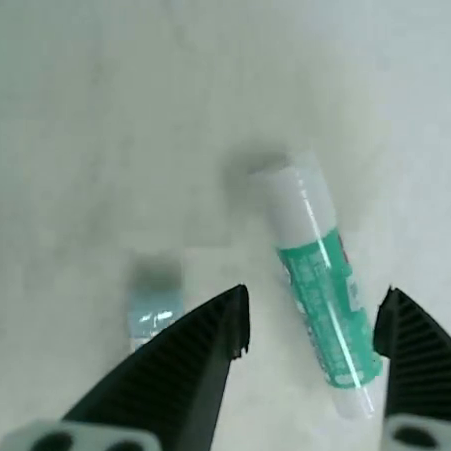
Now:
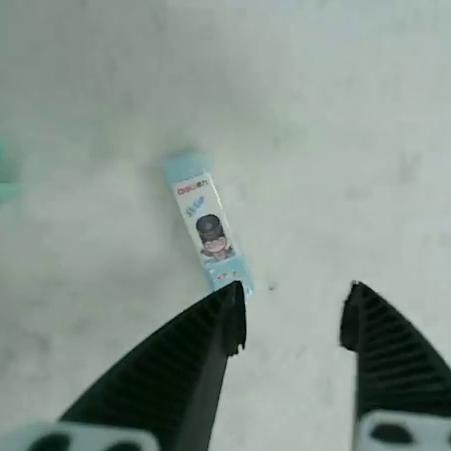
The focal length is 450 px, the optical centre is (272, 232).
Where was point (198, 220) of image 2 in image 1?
hidden
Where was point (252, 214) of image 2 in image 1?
hidden
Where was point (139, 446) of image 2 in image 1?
on the gripper
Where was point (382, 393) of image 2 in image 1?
on the gripper
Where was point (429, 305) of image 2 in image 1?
out of view
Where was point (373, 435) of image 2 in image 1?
on the gripper
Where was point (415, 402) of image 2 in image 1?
on the gripper
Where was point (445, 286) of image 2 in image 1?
out of view
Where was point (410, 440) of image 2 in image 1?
on the gripper
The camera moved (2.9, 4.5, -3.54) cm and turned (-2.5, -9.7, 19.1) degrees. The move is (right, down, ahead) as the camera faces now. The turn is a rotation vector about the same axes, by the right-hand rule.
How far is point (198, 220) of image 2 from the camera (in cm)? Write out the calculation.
Same point in image 1: hidden, so can't triangulate
Estimated depth ≈ 17.0 cm
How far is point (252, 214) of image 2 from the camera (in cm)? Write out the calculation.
Same point in image 1: hidden, so can't triangulate
Estimated depth ≈ 18.6 cm
